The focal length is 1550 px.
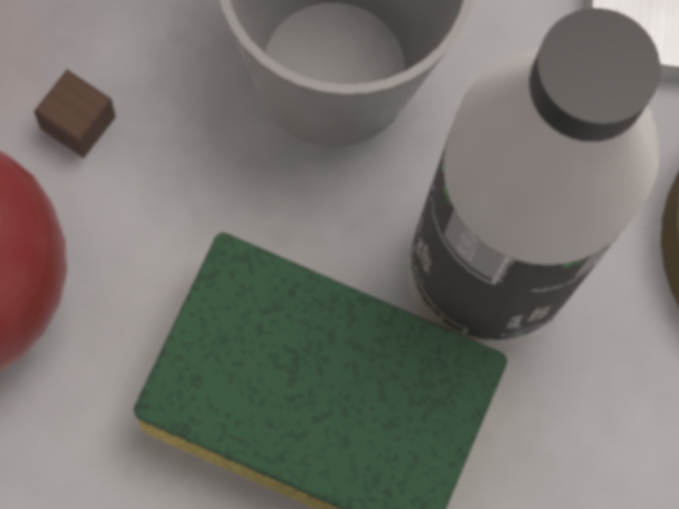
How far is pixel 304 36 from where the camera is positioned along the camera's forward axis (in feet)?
1.879

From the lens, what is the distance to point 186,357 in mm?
508

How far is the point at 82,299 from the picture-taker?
1.788 feet

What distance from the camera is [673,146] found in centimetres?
57.3

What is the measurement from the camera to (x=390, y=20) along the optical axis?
1.875ft

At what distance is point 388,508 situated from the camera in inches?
19.58

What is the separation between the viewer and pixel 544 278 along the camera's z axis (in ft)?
1.494

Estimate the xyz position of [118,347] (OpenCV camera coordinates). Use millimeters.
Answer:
(-77, 33, 541)

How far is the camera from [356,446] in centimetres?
50.2

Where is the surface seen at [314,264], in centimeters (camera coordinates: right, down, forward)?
(-0.9, 0.4, 55.3)

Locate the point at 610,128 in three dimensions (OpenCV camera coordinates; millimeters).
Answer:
(66, -31, 377)

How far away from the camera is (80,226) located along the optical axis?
0.552 m
